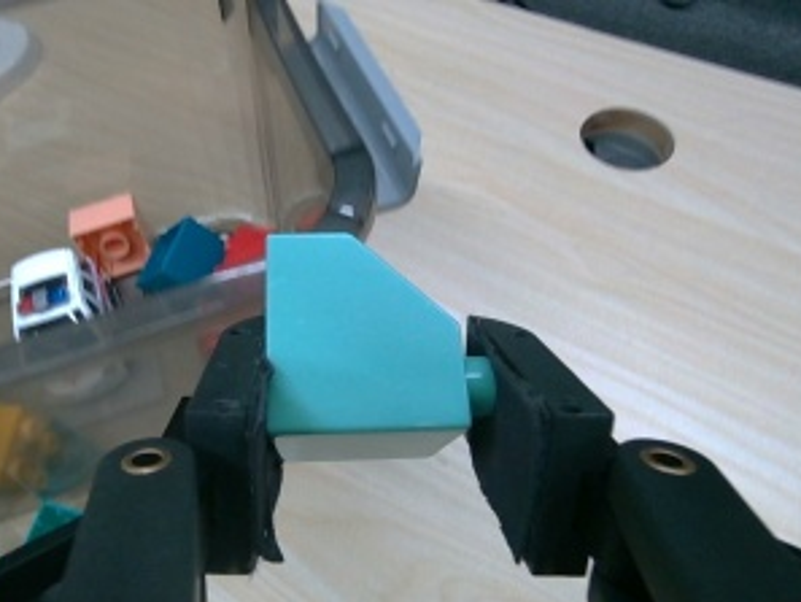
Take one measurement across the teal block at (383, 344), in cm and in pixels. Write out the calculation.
Real size ≈ 3.0 cm
Opposite edges: (265, 348), (464, 342)
Size in the image = √((464 − 265)² + (348 − 342)²) = 199 px
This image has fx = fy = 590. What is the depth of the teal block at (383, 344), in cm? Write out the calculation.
Distance from the camera = focal length × real size / size in the image = 590 × 3.0 / 199 = 8.9 cm
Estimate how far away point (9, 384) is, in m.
0.13
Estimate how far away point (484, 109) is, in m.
0.35
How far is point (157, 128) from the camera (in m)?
0.27
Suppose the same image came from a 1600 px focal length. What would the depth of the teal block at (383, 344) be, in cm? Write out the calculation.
Distance from the camera = focal length × real size / size in the image = 1600 × 3.0 / 199 = 24.1 cm
